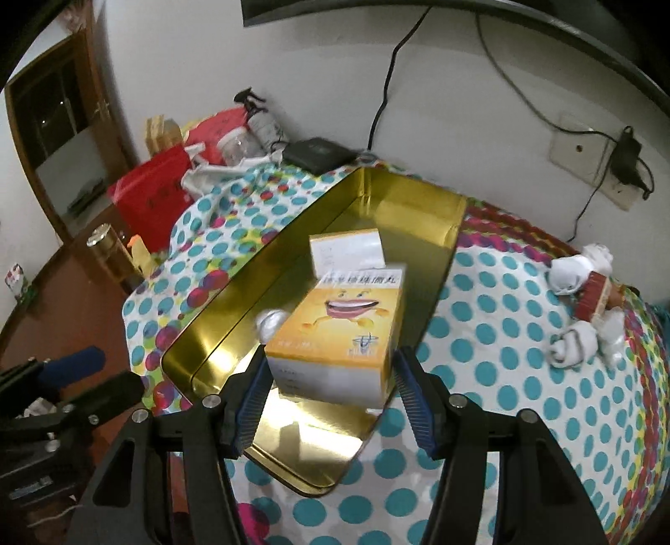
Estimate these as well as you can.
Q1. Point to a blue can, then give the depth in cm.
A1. I can't see the blue can here.

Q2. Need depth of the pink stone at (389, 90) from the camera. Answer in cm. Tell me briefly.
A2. This image doesn't seem to have a pink stone in it.

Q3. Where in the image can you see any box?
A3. (335, 335)

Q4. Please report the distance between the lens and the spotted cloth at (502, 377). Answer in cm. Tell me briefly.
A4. Estimated at 19.2 cm.

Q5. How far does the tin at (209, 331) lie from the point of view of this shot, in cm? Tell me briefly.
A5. 20.5 cm from the camera.

